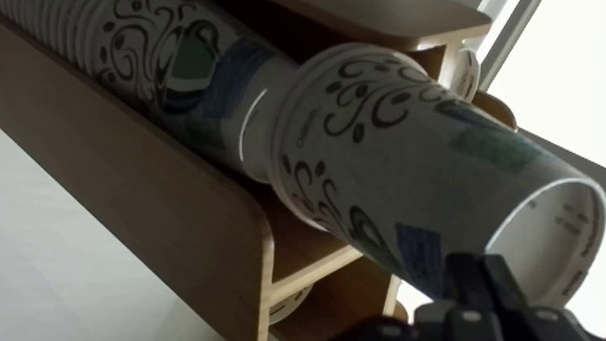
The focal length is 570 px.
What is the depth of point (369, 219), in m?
0.192
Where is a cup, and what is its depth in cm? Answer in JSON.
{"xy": [401, 171], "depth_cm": 18.3}
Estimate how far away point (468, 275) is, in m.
0.153
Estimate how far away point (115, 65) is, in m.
0.301
